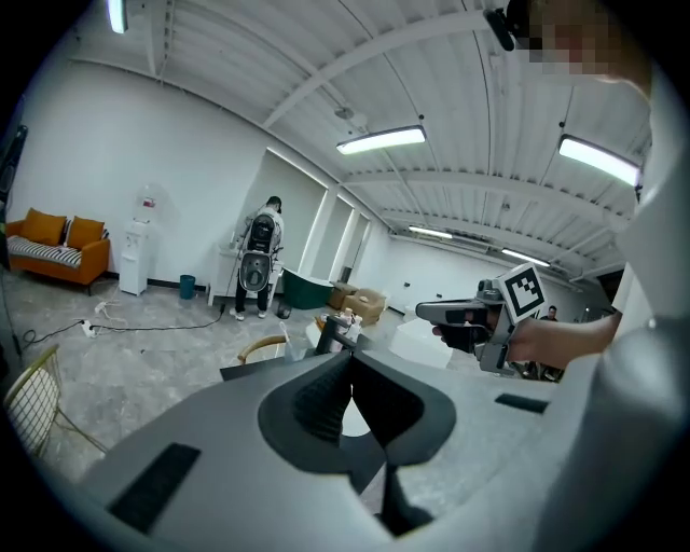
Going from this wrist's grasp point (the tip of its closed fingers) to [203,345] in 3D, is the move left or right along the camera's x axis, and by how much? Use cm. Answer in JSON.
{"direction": "left", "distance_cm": 135.1}

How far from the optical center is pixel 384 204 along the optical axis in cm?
399.8

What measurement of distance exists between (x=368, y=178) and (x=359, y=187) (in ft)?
2.504

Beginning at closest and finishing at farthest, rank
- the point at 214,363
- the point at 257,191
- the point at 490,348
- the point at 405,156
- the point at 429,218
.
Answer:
the point at 490,348
the point at 214,363
the point at 405,156
the point at 257,191
the point at 429,218

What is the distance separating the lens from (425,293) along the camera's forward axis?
4510 millimetres

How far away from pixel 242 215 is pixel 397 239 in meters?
4.280

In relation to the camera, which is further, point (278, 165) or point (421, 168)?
point (278, 165)

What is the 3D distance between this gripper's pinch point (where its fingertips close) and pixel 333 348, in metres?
0.607

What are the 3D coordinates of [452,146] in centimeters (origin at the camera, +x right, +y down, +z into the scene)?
(123.6, -149.8, 142.5)

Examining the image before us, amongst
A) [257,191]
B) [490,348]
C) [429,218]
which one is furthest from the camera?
[429,218]

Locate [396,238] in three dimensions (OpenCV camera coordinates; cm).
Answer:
(156.5, -109.6, 502.9)

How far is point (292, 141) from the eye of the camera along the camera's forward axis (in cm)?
212.2

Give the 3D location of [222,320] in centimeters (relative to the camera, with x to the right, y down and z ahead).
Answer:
(-150.6, 58.0, 164.3)

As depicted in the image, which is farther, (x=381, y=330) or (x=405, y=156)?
(x=381, y=330)

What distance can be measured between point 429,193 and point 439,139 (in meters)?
1.372

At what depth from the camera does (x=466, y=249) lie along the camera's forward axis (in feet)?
12.308

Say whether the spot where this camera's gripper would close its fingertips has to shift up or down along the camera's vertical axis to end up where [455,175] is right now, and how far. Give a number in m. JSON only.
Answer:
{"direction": "up", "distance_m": 1.421}

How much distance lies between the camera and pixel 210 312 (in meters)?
1.671

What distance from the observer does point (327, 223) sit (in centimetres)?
354.4

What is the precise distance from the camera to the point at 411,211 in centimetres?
383.6

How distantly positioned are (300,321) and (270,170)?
2.522m

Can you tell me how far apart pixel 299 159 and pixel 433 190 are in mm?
2522

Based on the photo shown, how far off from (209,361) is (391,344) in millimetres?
1972

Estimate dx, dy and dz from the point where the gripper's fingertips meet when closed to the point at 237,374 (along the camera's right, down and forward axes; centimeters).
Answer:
(-33.3, 24.9, 27.2)

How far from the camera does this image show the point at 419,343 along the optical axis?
5.632 feet

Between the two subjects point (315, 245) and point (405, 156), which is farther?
point (315, 245)

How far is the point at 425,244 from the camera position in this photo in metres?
4.452
